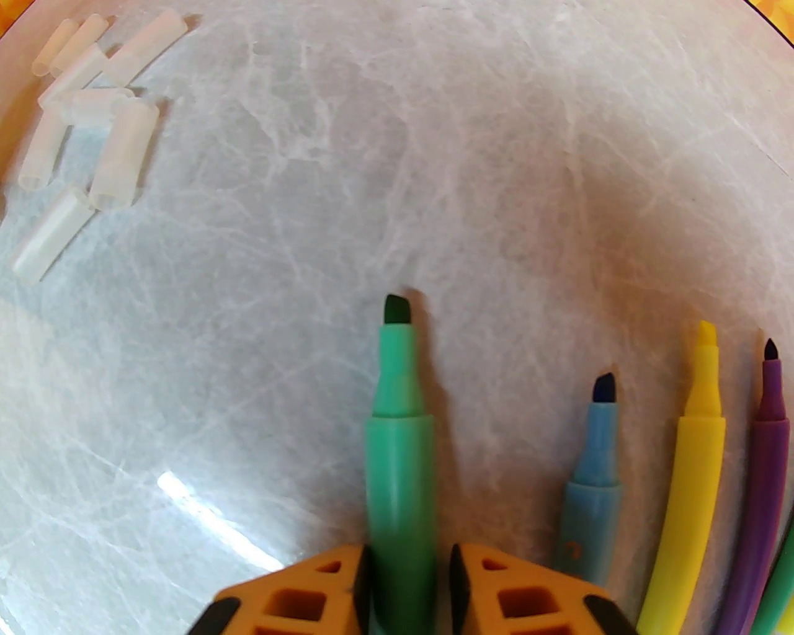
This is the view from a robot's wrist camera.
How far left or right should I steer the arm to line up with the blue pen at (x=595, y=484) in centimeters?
4.3 cm right.
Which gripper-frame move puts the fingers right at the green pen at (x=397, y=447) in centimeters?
0.3 cm left, 2.6 cm up, 0.8 cm forward.
